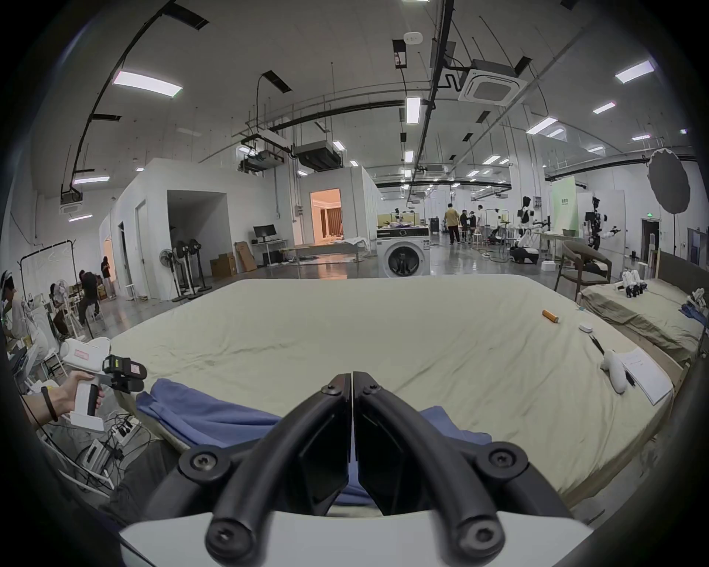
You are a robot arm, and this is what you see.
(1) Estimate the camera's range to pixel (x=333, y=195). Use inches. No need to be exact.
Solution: Looks like 284in.
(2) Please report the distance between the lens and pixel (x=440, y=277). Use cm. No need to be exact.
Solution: Close to 114cm.
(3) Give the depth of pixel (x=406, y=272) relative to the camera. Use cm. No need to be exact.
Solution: I'd estimate 238cm.
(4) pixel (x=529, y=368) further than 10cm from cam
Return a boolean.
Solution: true
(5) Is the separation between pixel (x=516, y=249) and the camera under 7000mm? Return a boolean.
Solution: true
